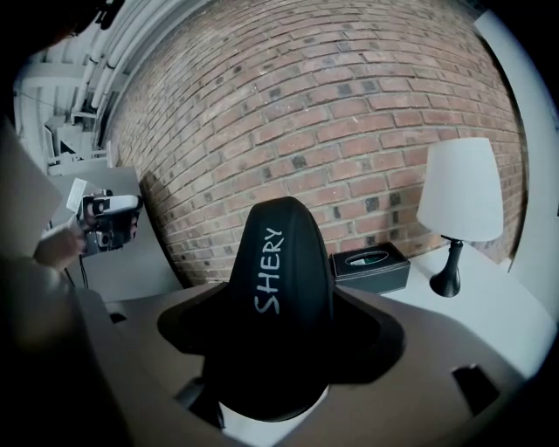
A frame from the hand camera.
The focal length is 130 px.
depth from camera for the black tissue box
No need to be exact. 0.28 m
